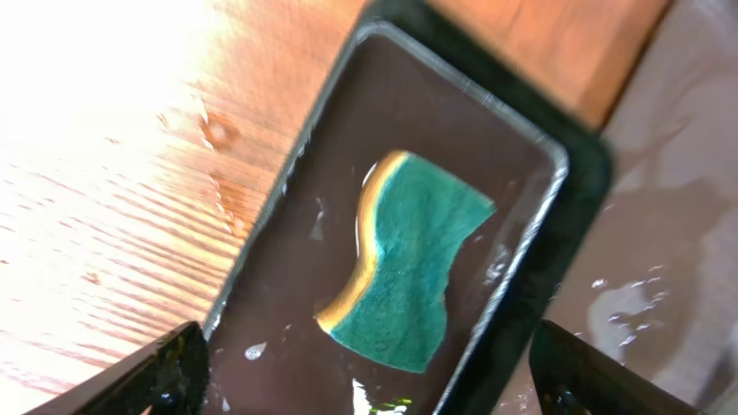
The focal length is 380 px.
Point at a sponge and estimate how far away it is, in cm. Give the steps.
Pixel: (423, 211)
Edge pixels: (365, 357), (440, 168)
Span in the image = √((440 - 365)² + (357 - 168)²) = 203 px
Physical span ≈ 11.4 cm
Depth = focal length × physical span / span in the image = 380 × 11.4 / 203 = 21.3 cm
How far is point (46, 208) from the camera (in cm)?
18.1
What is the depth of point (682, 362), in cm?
35.3
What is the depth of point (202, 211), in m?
0.203
